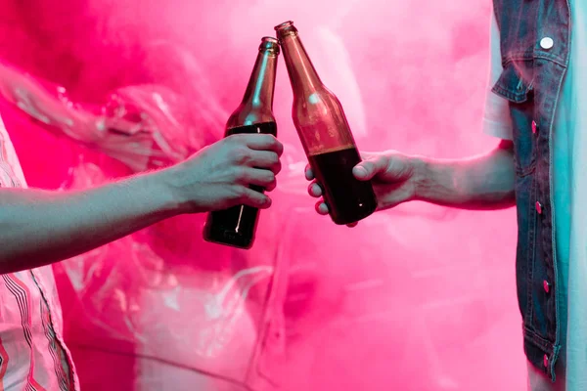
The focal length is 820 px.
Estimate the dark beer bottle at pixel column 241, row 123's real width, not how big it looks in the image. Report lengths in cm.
Around 5.6 centimeters
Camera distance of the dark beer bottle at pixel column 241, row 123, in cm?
Around 92.9 centimeters
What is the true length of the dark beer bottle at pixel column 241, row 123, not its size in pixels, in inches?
Around 9.3 inches
